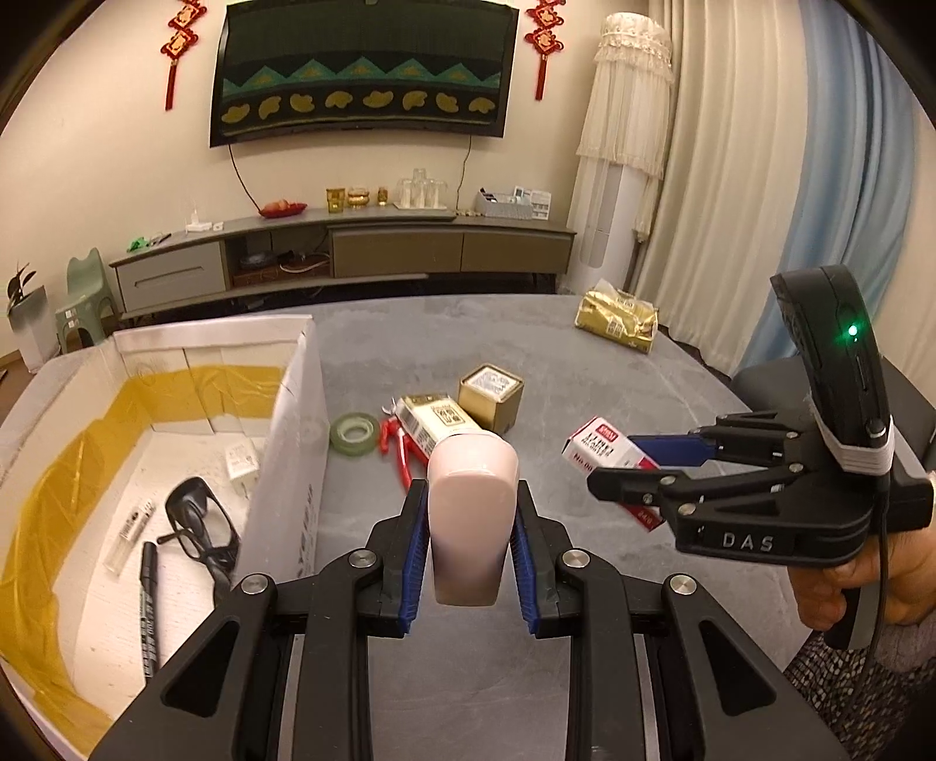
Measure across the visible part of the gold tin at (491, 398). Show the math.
Actual size: about 5.8 cm
Endpoints: (459, 386), (518, 408)
Size in pixels = sqrt((518 - 459)^2 + (408 - 386)^2) = 63 px
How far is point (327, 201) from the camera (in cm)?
132.1
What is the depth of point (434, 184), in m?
1.416
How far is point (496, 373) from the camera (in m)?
0.328
